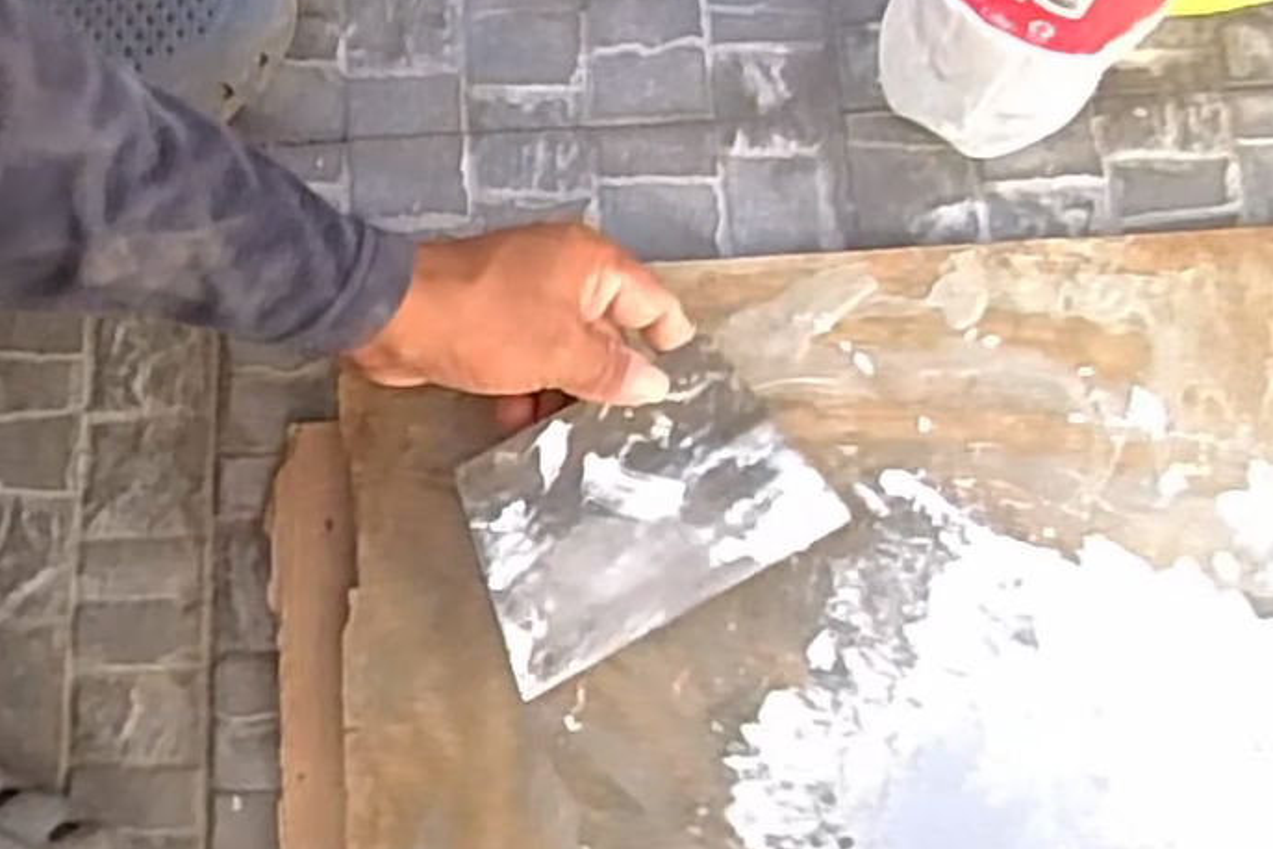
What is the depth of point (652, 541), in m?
0.52
